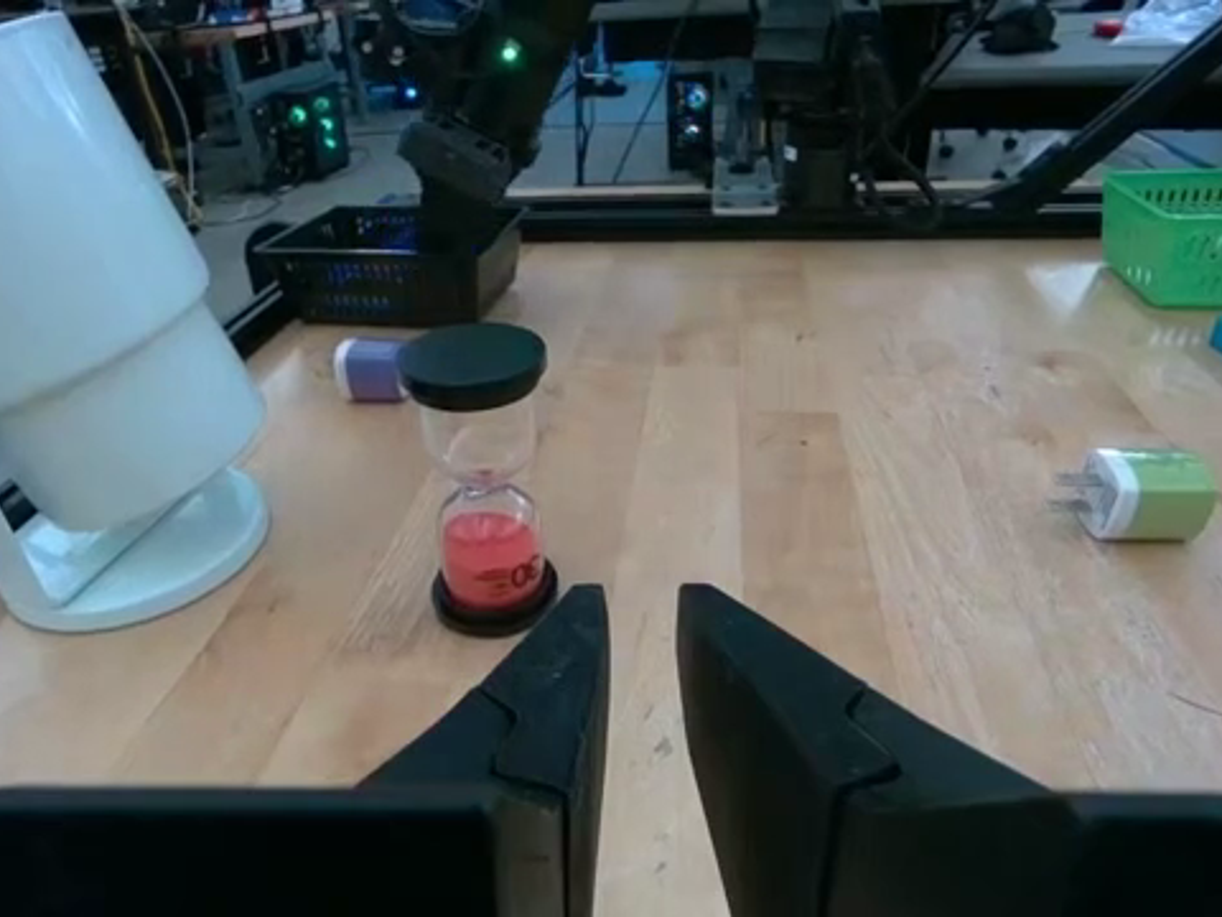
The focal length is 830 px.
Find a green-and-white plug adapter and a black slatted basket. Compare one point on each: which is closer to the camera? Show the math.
Green-and-white plug adapter: pixel (1136, 492), depth ≈ 28.7 cm
Black slatted basket: pixel (380, 255), depth ≈ 50.4 cm
Compare the depths: 28.7 < 50.4
Closer to the camera: green-and-white plug adapter
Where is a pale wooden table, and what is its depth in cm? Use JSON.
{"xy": [884, 459], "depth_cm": 36.0}
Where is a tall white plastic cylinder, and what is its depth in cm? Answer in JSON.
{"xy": [6, 284], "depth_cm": 23.6}
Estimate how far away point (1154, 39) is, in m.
0.926
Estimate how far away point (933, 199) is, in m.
0.603
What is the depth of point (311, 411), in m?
0.438
